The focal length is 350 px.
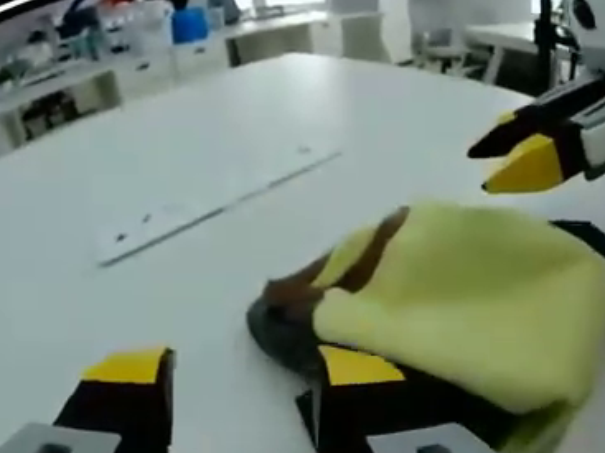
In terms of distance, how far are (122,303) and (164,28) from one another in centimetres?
224.6

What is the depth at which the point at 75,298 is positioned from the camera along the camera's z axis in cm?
23.9

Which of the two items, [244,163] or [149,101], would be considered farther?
[149,101]

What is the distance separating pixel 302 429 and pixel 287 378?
3.4 cm

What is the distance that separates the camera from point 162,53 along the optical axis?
6.099 feet

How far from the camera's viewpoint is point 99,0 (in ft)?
13.39

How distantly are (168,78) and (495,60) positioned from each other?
6.598 feet

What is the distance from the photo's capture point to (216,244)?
0.951 feet

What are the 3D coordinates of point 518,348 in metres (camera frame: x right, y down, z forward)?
(0.100, 0.055, 0.130)

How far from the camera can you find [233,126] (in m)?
0.52

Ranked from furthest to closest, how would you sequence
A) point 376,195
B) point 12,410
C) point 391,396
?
point 376,195 → point 12,410 → point 391,396

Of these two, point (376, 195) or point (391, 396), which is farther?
point (376, 195)

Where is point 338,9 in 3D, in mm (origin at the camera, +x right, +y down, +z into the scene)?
(536, -2556, 3592)

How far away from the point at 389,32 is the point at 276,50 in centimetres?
151.1

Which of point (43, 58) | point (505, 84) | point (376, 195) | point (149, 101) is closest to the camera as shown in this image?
point (376, 195)

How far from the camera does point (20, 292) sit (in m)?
0.24

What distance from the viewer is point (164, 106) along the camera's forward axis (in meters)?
0.67

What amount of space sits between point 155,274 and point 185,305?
0.159 feet

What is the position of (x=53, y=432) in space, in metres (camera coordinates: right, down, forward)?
(-0.052, 0.048, 0.053)

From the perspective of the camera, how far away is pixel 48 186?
0.42 metres

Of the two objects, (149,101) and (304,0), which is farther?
(304,0)

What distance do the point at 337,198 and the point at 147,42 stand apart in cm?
215.6

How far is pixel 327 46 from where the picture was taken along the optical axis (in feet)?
8.89
